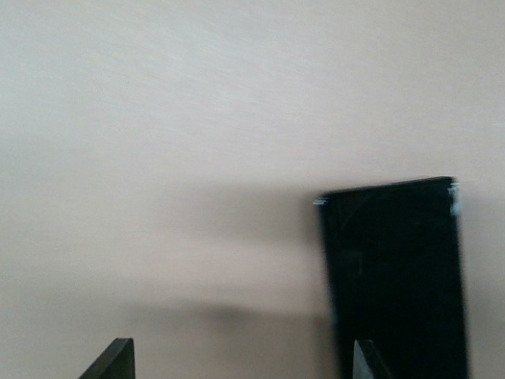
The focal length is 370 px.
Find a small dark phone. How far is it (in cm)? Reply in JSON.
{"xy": [391, 236], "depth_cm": 17.9}
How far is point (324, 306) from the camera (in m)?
0.21
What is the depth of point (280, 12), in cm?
18.4
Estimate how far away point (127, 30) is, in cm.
19.0
